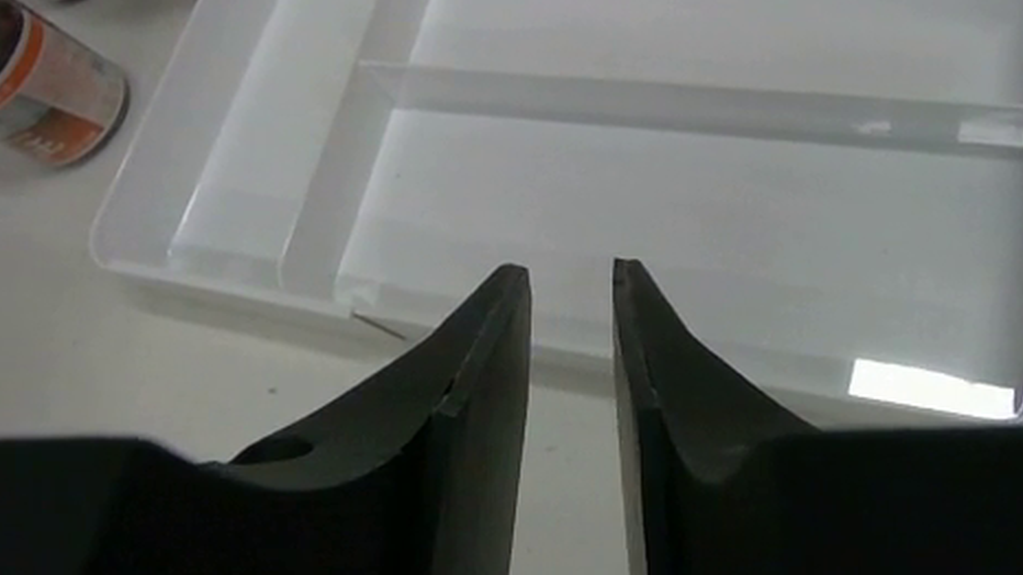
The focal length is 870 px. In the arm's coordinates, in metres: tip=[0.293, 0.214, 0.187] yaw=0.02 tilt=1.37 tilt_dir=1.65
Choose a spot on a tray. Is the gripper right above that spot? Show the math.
Tray: at (705, 75)
Where the gripper would land: (729, 446)
Offset right in the picture ≈ 0.003 m
Offset up in the picture ≈ 0.143 m
Picture right, in the arm's axes = (cos(yaw), sin(yaw)) = (cos(0.02), sin(0.02)) = (1.000, 0.020)
Picture up, in the arm's axes = (-sin(yaw), cos(yaw)) = (-0.020, 1.000)
Move = offset right × picture right + offset up × picture up = 0.003 × (1.000, 0.020) + 0.143 × (-0.020, 1.000) = (0.000, 0.143) m
New position = tip + move = (0.293, 0.214) + (0.000, 0.143) = (0.293, 0.357) m
Length of the move = √(0.000² + 0.143²) = 0.143 m
Lined up (within 0.02 m)? 0.143 ≥ 0.02, so no
